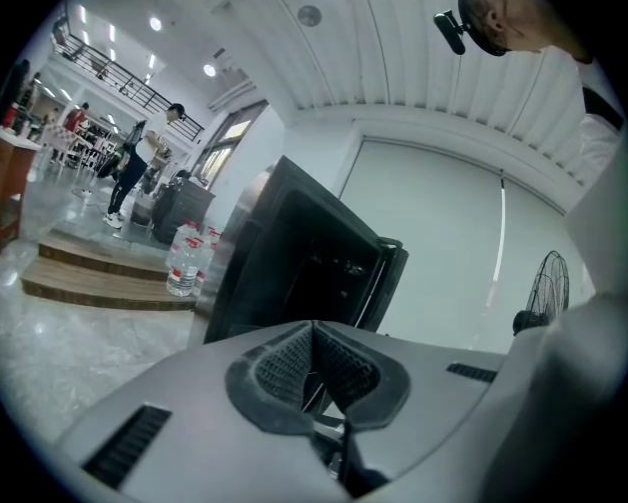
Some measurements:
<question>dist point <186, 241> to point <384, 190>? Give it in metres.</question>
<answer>2.12 meters.</answer>
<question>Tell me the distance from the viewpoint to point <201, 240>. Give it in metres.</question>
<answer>1.32 meters.</answer>
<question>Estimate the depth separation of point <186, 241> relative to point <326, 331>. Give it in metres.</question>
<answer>1.07 meters.</answer>
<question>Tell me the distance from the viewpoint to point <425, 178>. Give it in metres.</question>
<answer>1.38 meters.</answer>
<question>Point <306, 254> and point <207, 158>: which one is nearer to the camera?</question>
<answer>Point <306, 254>.</answer>
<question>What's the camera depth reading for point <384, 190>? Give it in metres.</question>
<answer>1.54 meters.</answer>
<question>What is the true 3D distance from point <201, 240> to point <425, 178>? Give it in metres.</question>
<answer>2.51 meters.</answer>
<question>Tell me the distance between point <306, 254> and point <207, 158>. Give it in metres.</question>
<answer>6.01 meters.</answer>
